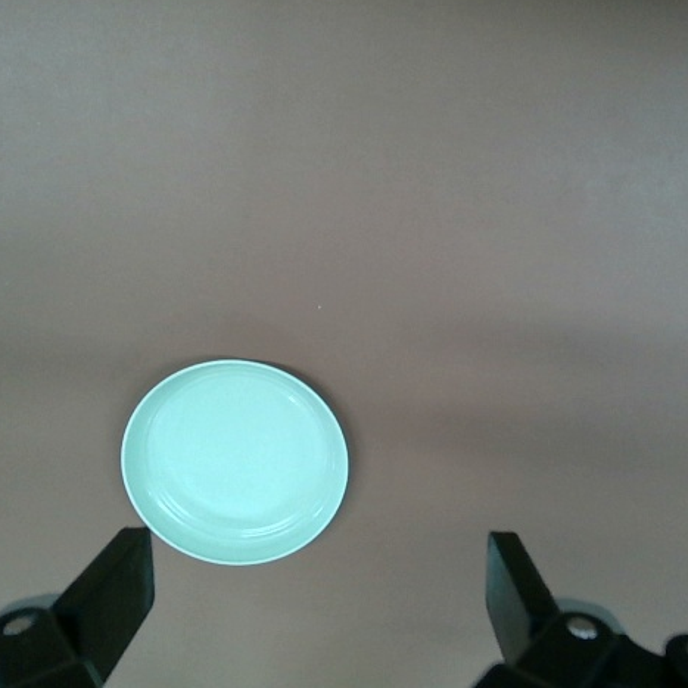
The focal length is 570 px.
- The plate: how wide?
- 19.8 cm.
